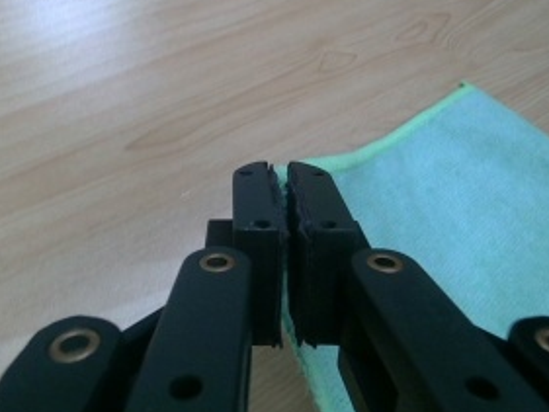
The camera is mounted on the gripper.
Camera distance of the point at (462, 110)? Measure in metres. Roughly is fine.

0.26 m

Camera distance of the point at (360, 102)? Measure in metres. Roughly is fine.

0.25 m

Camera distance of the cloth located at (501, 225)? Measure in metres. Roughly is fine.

0.22 m

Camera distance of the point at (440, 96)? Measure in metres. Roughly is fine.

0.27 m

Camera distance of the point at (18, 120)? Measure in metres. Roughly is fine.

0.20 m

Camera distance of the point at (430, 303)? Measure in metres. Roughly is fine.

0.07 m

